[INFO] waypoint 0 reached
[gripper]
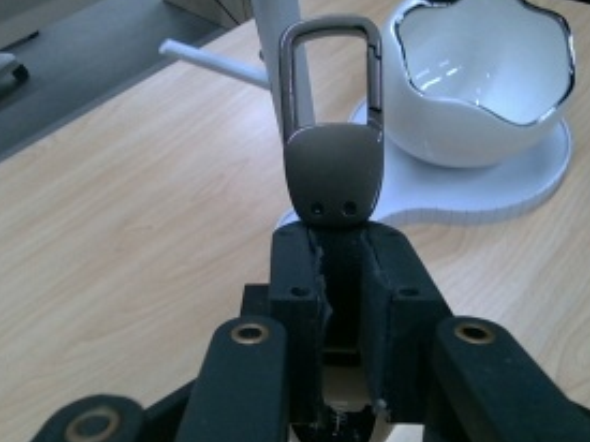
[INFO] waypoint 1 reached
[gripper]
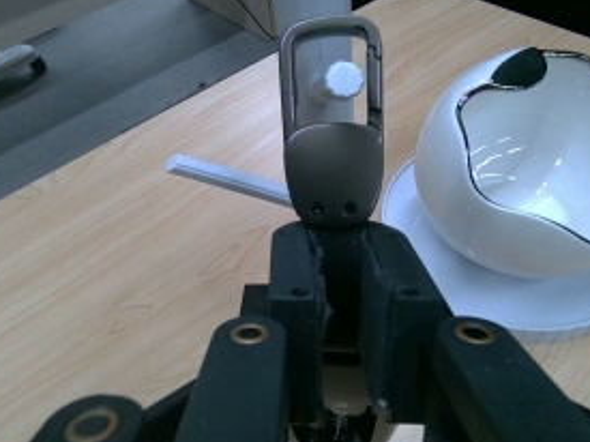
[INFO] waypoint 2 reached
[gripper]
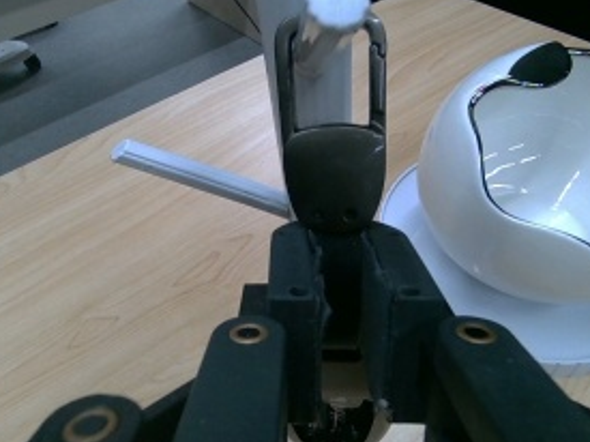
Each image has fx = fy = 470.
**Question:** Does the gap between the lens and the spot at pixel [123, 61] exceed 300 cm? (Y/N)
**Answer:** N

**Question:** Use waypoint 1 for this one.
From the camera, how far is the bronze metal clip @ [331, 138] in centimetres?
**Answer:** 10.8 cm

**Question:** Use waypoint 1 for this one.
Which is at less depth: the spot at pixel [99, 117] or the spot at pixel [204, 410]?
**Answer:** the spot at pixel [204, 410]

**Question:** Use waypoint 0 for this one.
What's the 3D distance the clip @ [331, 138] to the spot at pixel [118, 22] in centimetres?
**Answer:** 224.2 cm

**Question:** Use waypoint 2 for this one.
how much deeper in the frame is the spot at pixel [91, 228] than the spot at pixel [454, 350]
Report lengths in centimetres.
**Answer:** 26.1 cm

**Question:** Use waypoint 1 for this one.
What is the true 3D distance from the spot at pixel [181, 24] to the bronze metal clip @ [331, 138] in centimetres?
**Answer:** 203.3 cm

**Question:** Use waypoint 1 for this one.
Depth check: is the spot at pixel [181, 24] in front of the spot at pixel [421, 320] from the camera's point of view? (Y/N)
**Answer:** N

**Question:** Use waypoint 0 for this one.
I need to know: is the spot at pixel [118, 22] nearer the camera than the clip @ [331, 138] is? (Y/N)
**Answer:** N

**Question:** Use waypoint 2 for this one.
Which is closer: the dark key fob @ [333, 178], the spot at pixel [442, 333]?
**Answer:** the spot at pixel [442, 333]

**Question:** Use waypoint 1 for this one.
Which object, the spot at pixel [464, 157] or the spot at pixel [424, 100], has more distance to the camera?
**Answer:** the spot at pixel [424, 100]

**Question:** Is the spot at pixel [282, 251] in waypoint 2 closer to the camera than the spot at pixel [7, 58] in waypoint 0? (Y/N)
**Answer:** Y

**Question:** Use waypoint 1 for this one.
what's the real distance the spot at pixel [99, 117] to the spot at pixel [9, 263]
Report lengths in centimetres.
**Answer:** 134.7 cm

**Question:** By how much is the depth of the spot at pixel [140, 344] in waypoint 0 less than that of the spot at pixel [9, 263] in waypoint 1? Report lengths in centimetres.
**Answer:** 5.5 cm

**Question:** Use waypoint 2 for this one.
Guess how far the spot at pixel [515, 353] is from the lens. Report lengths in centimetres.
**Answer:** 6.6 cm

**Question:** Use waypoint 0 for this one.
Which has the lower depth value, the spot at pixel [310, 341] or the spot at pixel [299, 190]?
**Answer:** the spot at pixel [310, 341]

